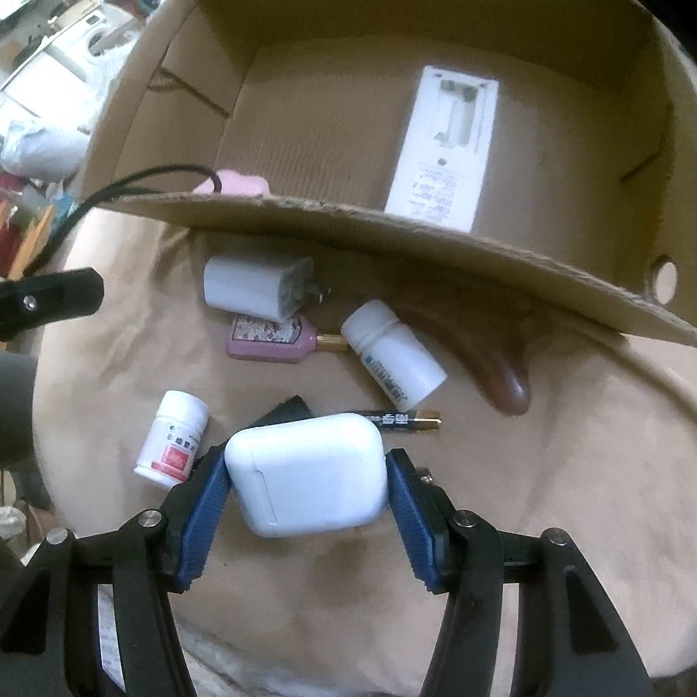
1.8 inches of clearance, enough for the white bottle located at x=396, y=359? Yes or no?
Yes.
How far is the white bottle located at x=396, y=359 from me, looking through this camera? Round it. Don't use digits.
Five inches.
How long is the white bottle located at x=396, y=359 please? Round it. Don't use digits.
Two inches.
